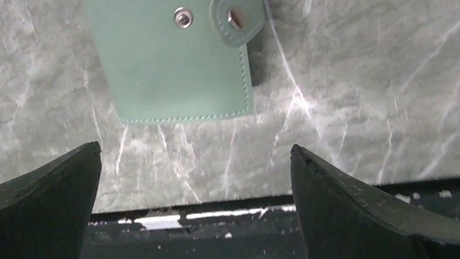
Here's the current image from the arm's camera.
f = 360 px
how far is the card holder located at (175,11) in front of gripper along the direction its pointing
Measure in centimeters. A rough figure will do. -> 5cm
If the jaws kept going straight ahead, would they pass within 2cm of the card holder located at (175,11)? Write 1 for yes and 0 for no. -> 0
